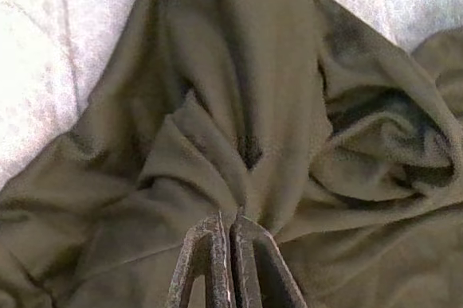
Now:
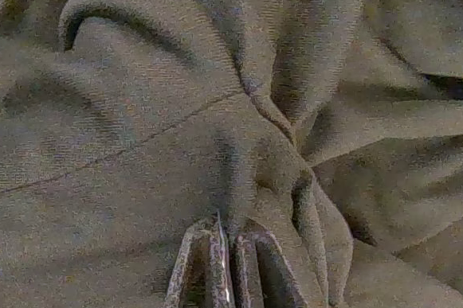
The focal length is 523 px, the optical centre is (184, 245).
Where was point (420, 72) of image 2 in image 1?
[331, 192]
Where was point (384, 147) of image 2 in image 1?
[311, 234]
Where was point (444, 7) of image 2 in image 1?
[344, 160]
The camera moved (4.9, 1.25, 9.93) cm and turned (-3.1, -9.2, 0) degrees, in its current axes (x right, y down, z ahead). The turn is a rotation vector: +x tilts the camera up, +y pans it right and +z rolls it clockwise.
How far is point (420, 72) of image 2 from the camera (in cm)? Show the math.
Match in image 1: (331, 192)
Lens distortion: small
Without the rotation = (331, 192) rotated by (3.1, 9.2, 0) degrees = (428, 159)
Shift in y = 159 - 72 = 87 px
Pixels from centre = 159 - 245 = -86 px
Depth = (focal length * move down - pixels from centre * move ahead) / shift = (523 * 1.25 - (-86) * 9.93) / 87 = (653.75 - (-853.98)) / 87 = 1507.73 / 87 = 17.3 cm
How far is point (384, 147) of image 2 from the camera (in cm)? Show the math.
Match in image 1: (311, 234)
Lens distortion: small
Without the rotation = (311, 234) rotated by (3.1, 9.2, 0) degrees = (405, 204)
Shift in y = 204 - 147 = 57 px
Pixels from centre = 204 - 245 = -41 px
Depth = (focal length * move down - pixels from centre * move ahead) / shift = (523 * 1.25 - (-41) * 9.93) / 57 = (653.75 - (-407.13)) / 57 = 1060.88 / 57 = 18.6 cm
